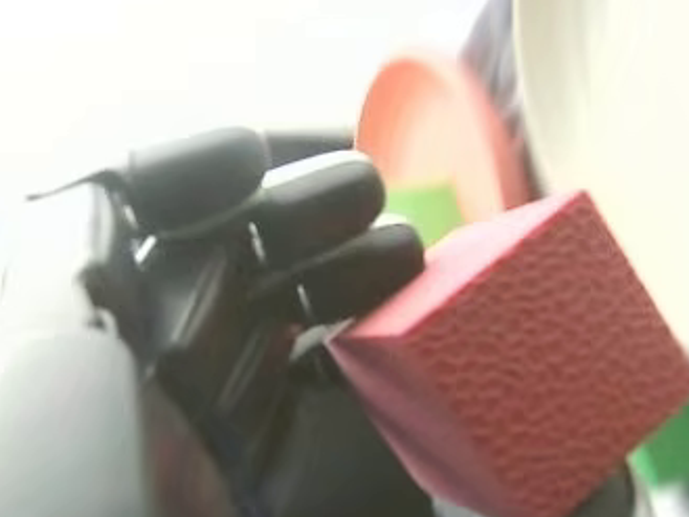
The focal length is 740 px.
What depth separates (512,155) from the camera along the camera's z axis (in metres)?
0.365

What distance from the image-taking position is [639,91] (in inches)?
11.46

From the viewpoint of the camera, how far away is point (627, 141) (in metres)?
0.300

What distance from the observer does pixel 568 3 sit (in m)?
0.313

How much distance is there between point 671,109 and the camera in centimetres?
27.7

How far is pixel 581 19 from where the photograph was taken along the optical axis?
1.024ft

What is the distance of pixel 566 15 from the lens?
1.031 ft
